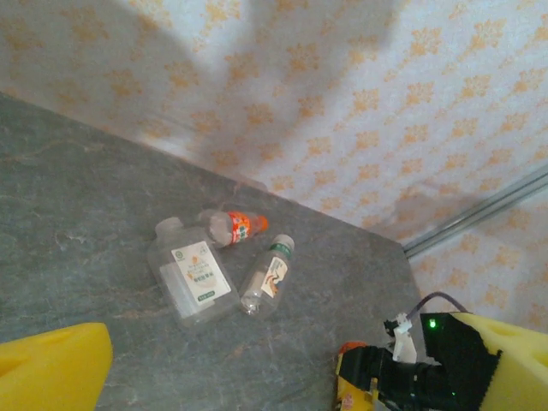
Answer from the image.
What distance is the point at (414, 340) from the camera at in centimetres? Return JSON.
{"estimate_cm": 76.8}
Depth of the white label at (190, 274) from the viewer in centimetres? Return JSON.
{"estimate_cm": 46.8}
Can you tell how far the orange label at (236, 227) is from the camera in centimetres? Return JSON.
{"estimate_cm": 56.3}
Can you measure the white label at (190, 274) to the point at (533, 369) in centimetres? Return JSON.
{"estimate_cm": 44.2}
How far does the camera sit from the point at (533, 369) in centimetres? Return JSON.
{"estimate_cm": 6.1}
